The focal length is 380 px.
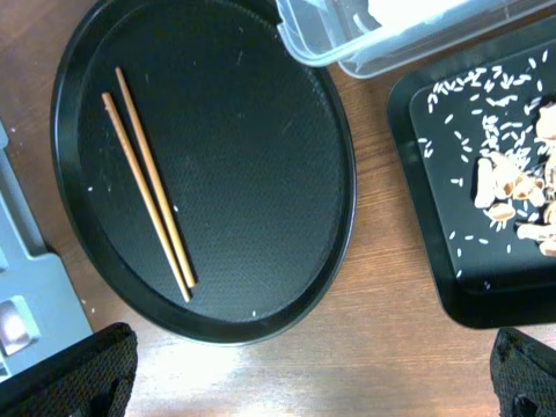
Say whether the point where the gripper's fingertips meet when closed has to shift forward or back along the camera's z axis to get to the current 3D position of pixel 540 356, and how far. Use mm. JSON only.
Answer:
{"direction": "back", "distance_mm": 23}

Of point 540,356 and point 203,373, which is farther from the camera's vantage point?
point 203,373

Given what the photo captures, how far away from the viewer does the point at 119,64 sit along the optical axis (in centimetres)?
39.9

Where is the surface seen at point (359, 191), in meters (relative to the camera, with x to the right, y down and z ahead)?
(0.070, -0.014, 0.315)

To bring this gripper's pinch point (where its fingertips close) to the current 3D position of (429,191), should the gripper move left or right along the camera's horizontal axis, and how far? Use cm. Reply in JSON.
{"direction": "right", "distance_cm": 11.0}

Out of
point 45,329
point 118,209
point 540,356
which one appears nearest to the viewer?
point 540,356

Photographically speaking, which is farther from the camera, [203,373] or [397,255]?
[203,373]

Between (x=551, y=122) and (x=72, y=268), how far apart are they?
56.3 cm

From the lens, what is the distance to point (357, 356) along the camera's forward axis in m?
0.356

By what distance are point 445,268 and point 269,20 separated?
246 mm

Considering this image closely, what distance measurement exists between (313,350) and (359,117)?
0.233m

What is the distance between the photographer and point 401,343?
0.331m

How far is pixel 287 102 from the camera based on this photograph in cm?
32.2

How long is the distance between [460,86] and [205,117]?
227 millimetres

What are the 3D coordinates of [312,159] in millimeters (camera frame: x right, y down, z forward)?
(30, -43, 325)

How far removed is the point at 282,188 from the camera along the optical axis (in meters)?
0.346

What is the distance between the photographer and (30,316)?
0.492m

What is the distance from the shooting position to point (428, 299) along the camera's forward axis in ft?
1.014

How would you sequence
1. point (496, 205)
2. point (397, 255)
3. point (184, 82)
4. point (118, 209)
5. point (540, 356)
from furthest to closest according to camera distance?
1. point (118, 209)
2. point (184, 82)
3. point (397, 255)
4. point (496, 205)
5. point (540, 356)

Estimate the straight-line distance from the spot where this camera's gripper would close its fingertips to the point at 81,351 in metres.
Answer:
0.051

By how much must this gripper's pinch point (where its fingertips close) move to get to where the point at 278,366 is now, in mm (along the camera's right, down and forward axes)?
(-7, 135, 310)

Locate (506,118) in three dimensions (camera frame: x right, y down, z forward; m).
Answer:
(0.160, -0.063, 0.248)

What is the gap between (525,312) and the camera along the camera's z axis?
250 millimetres

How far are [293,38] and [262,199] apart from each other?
0.179 meters

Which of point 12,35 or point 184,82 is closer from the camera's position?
point 184,82

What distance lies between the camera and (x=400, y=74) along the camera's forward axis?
278mm

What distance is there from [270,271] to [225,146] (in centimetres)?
12.9
